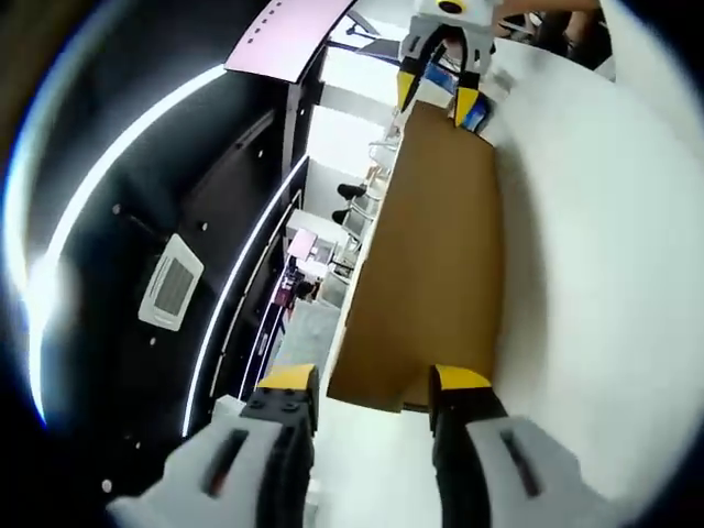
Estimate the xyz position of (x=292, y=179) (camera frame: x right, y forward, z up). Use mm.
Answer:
(-1878, 5159, 2126)

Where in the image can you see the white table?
(594, 285)

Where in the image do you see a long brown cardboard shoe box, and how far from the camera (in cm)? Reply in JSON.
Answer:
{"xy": [435, 253], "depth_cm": 15.0}

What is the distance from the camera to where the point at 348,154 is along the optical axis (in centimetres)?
517.9

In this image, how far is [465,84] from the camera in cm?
16.4

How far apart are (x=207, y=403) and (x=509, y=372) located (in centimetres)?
590.2

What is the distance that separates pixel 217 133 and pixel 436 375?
10.392 ft

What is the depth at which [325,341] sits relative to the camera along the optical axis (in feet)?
3.663

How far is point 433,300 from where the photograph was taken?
137mm

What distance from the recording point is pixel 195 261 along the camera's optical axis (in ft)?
7.324

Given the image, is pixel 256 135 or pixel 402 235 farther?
pixel 256 135

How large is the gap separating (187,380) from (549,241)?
4.332m

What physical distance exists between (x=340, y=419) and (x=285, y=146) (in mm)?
5016

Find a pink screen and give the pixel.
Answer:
(295, 34)

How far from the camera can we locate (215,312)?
333.4 cm

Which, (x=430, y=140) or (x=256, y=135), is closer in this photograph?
(x=430, y=140)

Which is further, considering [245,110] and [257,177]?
[257,177]

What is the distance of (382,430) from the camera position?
26.1 cm

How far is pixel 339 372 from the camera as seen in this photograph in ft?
0.352

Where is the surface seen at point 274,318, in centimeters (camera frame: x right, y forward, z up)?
(-246.2, 558.1, -134.2)
